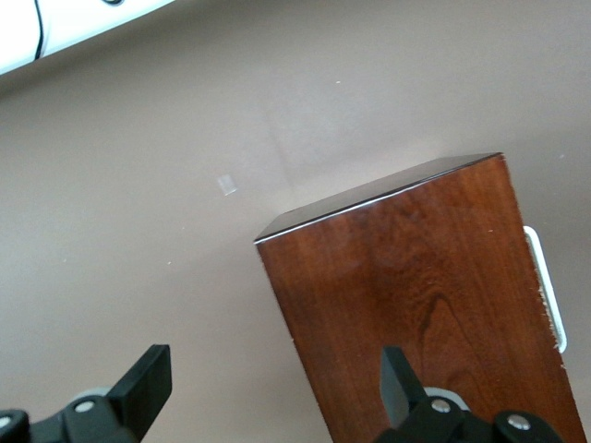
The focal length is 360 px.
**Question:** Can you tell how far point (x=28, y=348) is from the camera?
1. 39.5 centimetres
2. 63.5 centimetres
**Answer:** 2

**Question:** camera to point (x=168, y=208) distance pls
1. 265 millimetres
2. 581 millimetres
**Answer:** 2

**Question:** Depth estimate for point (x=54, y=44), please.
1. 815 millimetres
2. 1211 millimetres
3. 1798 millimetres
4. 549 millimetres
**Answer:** 4

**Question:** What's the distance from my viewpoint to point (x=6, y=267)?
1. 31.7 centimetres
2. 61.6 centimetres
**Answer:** 2

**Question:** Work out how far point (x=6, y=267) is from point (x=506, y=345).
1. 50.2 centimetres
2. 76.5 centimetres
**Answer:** 2

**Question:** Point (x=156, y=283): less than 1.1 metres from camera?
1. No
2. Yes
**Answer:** 2

